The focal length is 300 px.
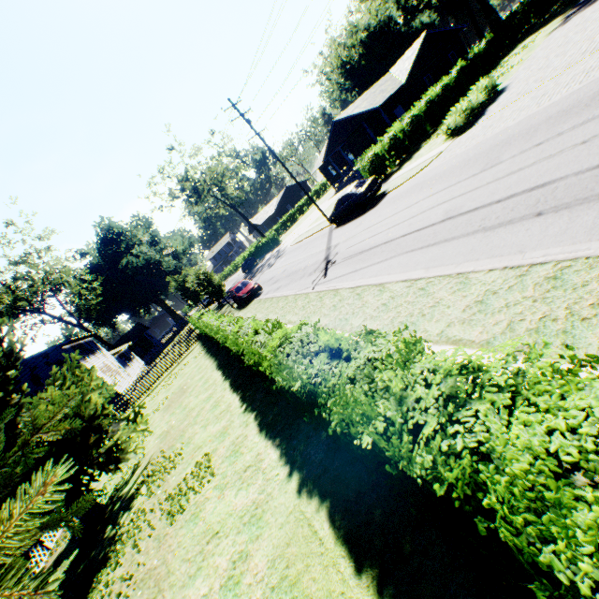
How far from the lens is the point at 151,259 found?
2382 inches

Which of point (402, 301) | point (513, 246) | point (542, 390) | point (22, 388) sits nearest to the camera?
point (542, 390)

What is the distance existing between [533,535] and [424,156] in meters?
20.8

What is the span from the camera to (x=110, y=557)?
8.08 metres

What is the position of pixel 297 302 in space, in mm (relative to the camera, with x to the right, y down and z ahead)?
(-108, 152, 13867)

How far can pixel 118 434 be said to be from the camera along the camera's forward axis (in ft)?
36.1

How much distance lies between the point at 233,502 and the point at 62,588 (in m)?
7.63

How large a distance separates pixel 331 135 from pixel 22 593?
3878 cm

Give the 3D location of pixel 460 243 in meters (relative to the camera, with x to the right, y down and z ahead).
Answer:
(4.10, -1.41, 7.60)

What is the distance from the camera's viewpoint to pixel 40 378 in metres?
26.7

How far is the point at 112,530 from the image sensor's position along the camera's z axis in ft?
31.0

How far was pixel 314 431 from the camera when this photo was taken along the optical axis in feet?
19.9

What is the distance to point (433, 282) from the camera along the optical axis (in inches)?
272

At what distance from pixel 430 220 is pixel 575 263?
6.04 metres

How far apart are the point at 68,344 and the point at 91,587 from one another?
90.1 feet

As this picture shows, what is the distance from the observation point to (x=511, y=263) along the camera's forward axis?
5523 millimetres

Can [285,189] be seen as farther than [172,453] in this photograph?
Yes

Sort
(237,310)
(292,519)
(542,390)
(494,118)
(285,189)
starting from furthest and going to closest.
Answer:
1. (285,189)
2. (237,310)
3. (494,118)
4. (292,519)
5. (542,390)

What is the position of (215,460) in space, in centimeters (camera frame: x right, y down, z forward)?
(-226, 436, 809)

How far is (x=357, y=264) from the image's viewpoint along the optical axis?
40.2ft

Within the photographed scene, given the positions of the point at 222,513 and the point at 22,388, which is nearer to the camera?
the point at 222,513

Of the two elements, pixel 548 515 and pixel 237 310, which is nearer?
pixel 548 515

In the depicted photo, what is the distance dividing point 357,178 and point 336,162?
1073cm
